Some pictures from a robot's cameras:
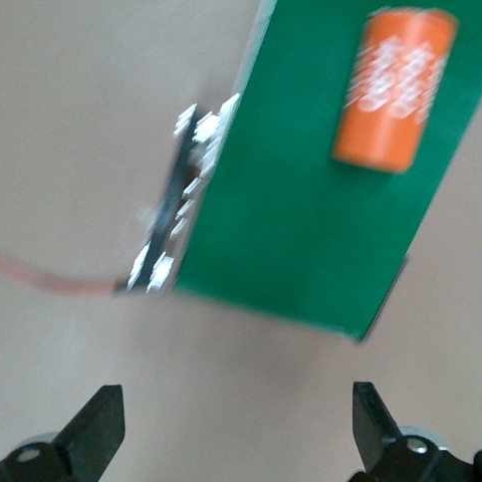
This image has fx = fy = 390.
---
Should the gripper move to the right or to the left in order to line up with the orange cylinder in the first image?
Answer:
right
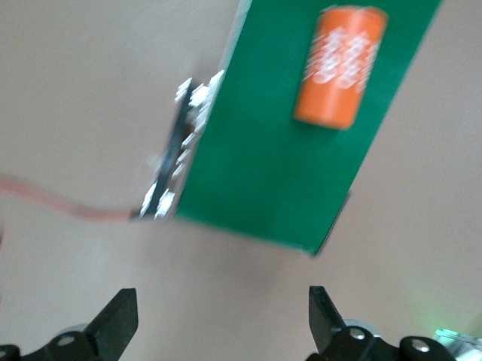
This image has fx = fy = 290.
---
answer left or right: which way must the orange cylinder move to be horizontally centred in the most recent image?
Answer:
left
